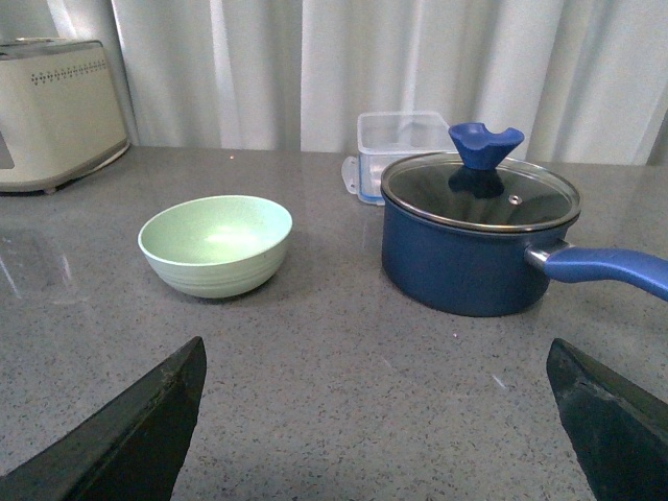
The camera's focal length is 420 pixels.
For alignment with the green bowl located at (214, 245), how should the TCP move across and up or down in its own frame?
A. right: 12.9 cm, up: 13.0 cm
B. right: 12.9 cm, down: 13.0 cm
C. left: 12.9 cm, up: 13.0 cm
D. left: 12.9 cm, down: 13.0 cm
D
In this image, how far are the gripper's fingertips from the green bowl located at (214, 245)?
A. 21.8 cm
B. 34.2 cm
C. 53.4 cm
B
